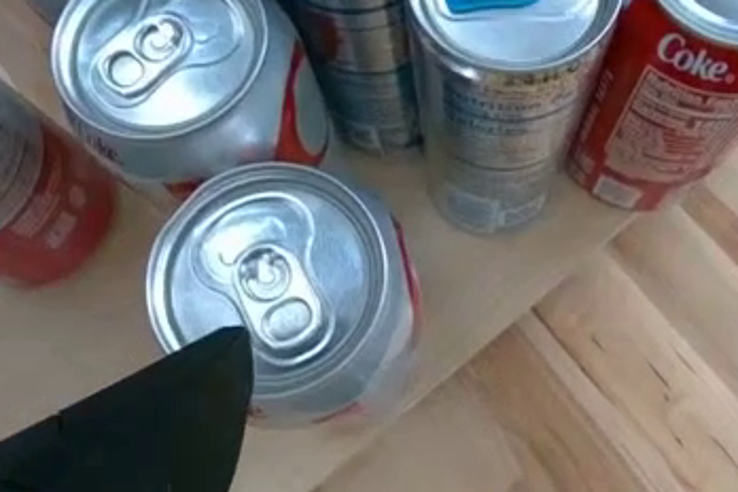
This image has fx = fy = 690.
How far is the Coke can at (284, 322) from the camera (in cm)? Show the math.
True size ≈ 6.0 cm
Edges: (284, 164), (284, 425)
Apparent size = 425 - 164 = 261 px
Distance from the camera = focal length × true size / apparent size = 690 × 6.0 / 261 = 15.9 cm
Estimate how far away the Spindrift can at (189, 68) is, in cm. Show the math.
True size ≈ 5.9 cm
Edges: (64, 100), (297, 42)
Apparent size = √((297 - 64)² + (100 - 42)²) = 240 px
Distance from the camera = focal length × true size / apparent size = 690 × 5.9 / 240 = 17.0 cm
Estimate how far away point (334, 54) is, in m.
0.214
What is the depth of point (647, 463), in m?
0.301
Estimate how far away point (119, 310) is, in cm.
27.6
